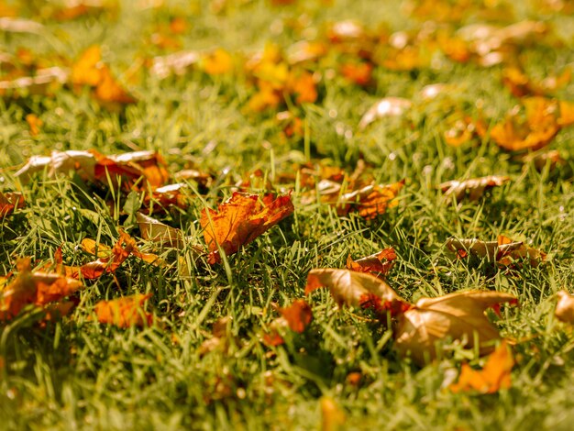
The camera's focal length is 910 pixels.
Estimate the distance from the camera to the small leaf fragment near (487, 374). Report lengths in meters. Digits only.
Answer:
0.545
